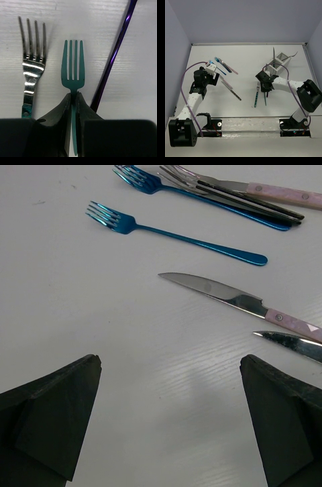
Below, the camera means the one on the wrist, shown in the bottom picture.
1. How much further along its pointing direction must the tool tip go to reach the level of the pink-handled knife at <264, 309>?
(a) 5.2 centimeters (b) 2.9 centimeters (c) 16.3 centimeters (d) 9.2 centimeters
(d)
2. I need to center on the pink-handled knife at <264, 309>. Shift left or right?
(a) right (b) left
(a)
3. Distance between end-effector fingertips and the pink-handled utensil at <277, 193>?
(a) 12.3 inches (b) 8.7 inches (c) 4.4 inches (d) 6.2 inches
(b)
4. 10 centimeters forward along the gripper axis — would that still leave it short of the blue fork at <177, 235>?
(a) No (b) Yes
(b)
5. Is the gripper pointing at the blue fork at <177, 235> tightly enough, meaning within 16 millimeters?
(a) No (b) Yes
(a)
